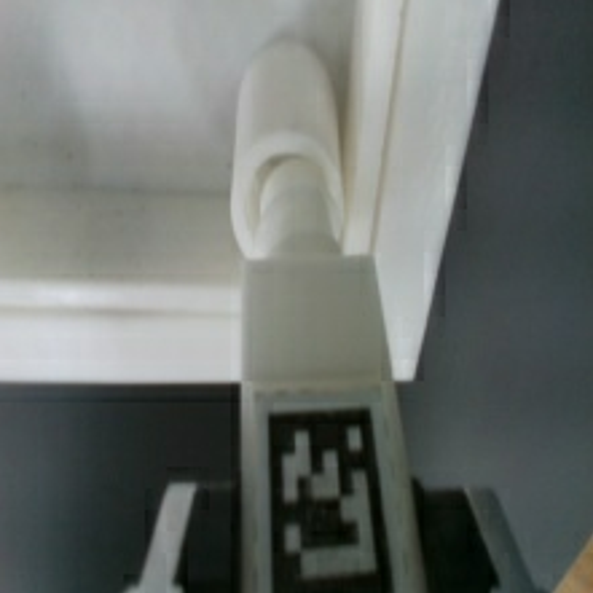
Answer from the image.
What's nearer the camera in this picture, the surface at 143,414 or the surface at 495,122?
=> the surface at 495,122
Is distance camera to the surface at 175,277 smaller than 0.2m? Return a boolean.
=> true
The surface at 36,111 is how far from the camera?
=> roughly 0.141m
Between the surface at 216,33 and the surface at 226,221, what's closest to the camera?
=> the surface at 216,33
How far away does the surface at 406,344 sit from the point where this was shot?
=> roughly 0.150m
Distance of the surface at 406,344 relative to the surface at 175,277?
=> roughly 0.081m
